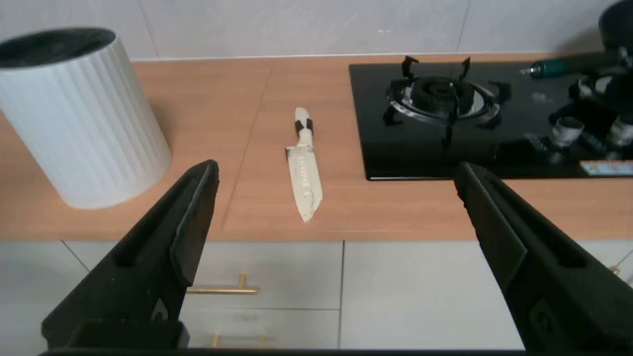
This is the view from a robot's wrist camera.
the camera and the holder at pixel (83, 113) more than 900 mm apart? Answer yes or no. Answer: no
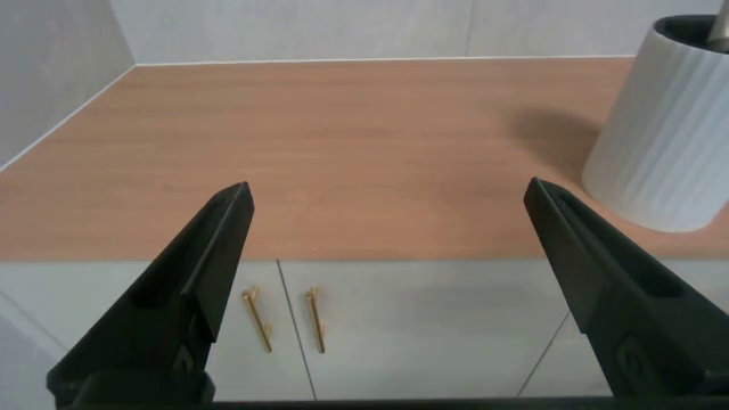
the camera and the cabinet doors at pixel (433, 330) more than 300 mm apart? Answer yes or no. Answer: yes
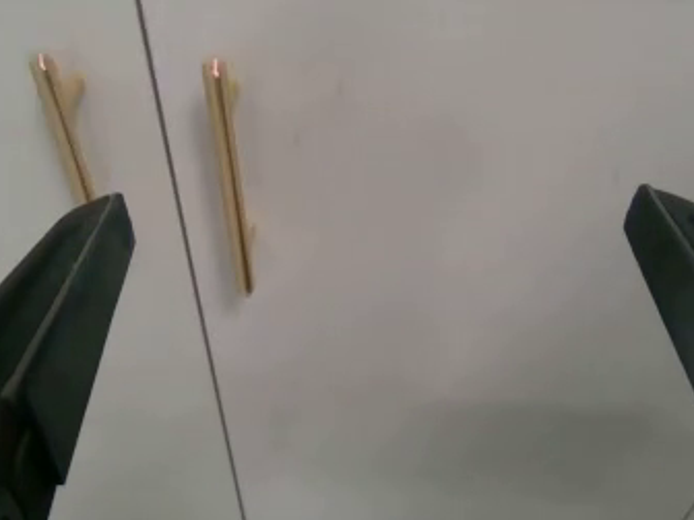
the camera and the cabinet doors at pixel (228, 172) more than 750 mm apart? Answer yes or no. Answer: no
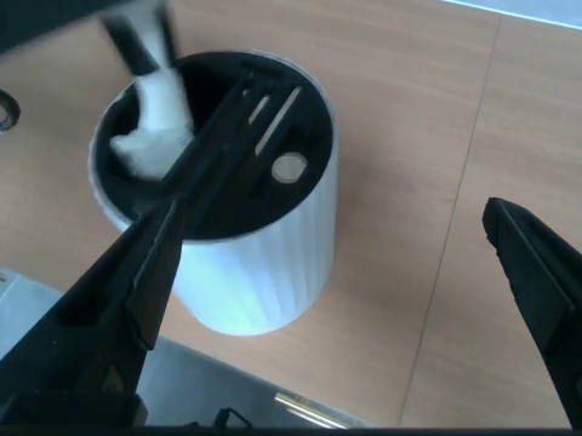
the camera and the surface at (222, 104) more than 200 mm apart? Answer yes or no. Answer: yes
